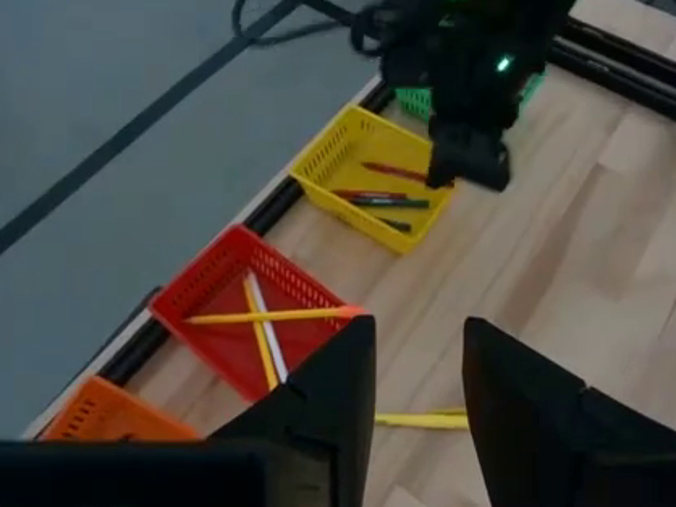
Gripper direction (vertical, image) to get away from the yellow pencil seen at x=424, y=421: up.
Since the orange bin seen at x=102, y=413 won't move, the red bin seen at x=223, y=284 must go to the left in the image to meet it.
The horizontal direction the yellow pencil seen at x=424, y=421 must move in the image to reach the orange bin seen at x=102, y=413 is left.
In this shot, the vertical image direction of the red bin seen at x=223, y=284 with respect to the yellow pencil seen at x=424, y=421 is up.
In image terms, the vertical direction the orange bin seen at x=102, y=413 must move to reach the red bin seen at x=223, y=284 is up.
